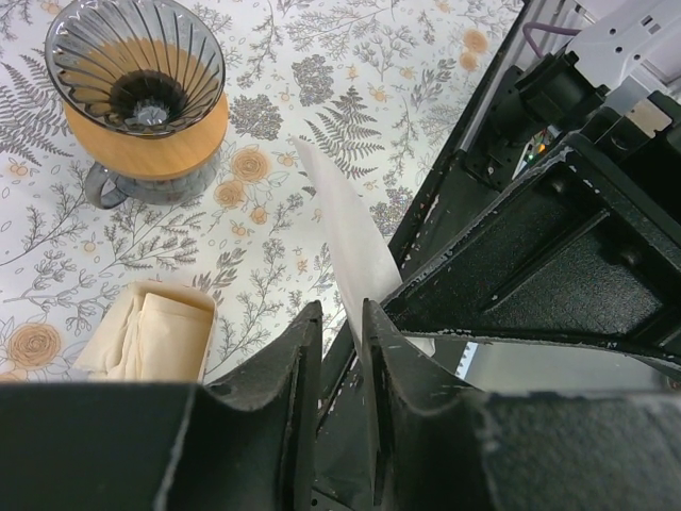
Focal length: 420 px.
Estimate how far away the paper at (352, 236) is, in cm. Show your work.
True size ≈ 2.0 cm
Endpoints: (327, 244), (377, 229)
Size in pixels = √((377 - 327)² + (244 - 229)²) = 52 px
Distance from the camera = focal length × true size / size in pixels = 420 × 2.0 / 52 = 16.2 cm
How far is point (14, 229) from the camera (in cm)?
37.4
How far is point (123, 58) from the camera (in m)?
0.31
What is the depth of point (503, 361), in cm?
50.1
